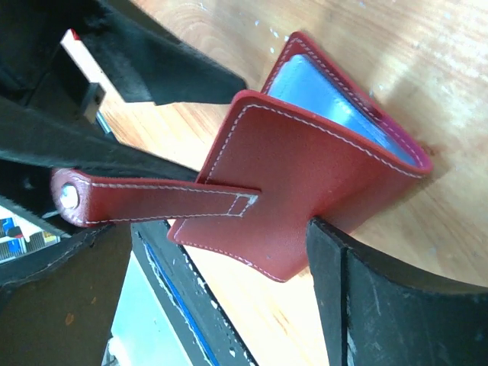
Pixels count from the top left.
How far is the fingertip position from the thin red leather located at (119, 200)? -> Approx. 4.8 cm
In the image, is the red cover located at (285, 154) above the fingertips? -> Yes
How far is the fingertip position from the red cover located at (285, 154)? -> Approx. 4.8 cm
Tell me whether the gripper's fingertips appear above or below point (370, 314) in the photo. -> Above
